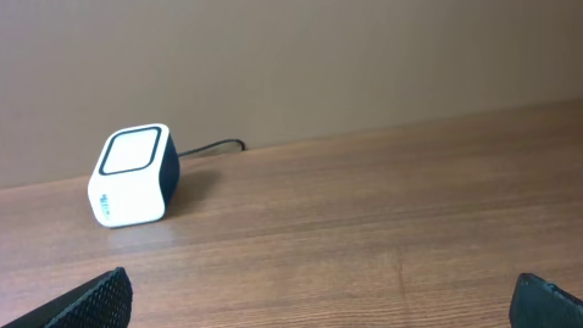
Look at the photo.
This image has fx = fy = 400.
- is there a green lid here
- No.
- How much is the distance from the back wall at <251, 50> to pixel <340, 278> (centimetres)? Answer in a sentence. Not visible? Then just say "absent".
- It comes to 35.3 centimeters.
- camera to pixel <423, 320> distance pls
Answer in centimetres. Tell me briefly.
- Roughly 29.5 centimeters from the viewpoint.
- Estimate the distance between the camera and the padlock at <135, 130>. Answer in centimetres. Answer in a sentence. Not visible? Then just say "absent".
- absent
